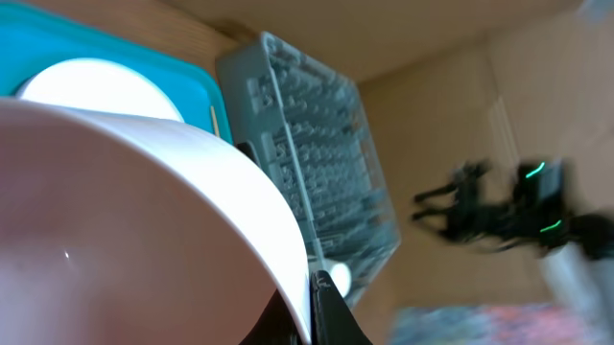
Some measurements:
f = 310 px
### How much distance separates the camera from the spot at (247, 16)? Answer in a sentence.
Seen from the camera, the spot at (247, 16) lies at a depth of 561 mm.

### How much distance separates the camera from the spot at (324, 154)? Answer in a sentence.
Seen from the camera, the spot at (324, 154) lies at a depth of 757 mm.

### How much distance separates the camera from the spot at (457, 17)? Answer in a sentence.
Seen from the camera, the spot at (457, 17) lies at a depth of 733 mm.

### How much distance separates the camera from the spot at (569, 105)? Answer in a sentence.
Seen from the camera, the spot at (569, 105) lies at a depth of 823 mm.

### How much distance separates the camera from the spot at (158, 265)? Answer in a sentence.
Seen from the camera, the spot at (158, 265) lies at a depth of 128 mm.

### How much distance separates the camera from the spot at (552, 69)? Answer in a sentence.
Seen from the camera, the spot at (552, 69) lies at a depth of 836 mm.

